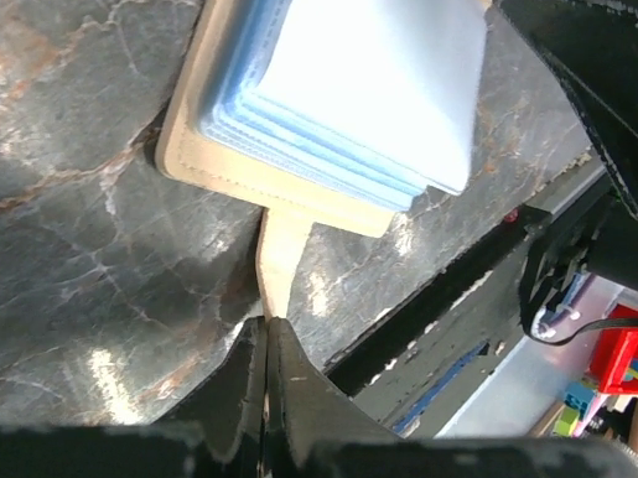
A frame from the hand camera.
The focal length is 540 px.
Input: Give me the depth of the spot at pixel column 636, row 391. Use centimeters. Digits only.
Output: 77.6
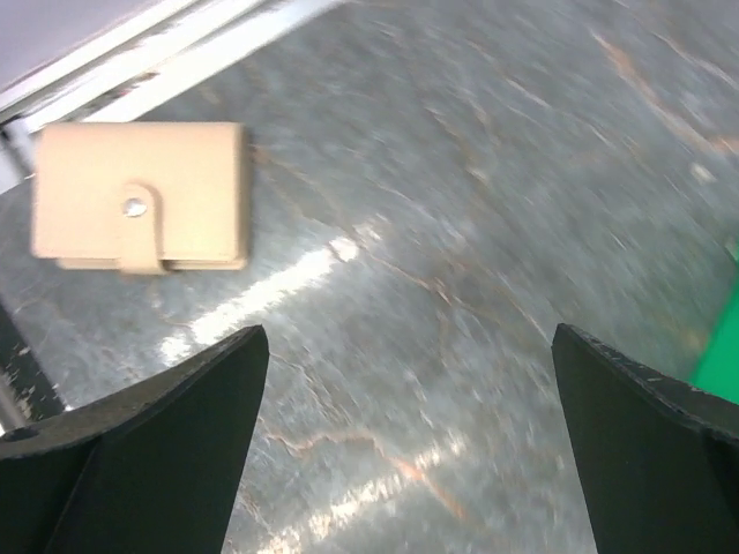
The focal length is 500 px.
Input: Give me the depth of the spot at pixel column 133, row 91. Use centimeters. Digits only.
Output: 31.0
